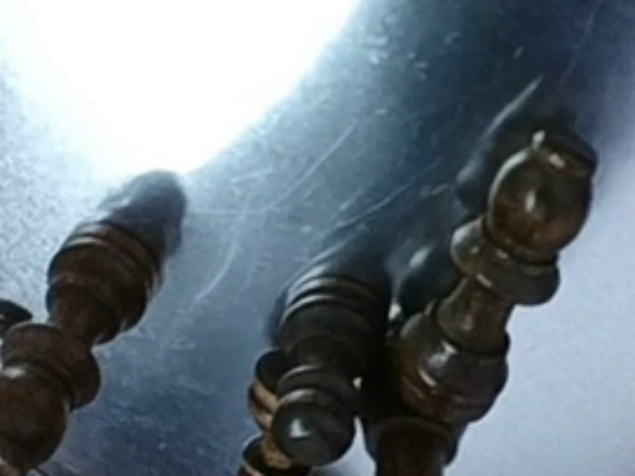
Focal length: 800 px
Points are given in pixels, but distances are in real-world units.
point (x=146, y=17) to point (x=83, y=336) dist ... 4.4 centimeters
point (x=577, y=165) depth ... 9.1 centimeters
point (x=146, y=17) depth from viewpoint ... 10.2 centimeters
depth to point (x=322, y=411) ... 10.1 centimeters
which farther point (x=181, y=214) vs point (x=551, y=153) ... point (x=181, y=214)
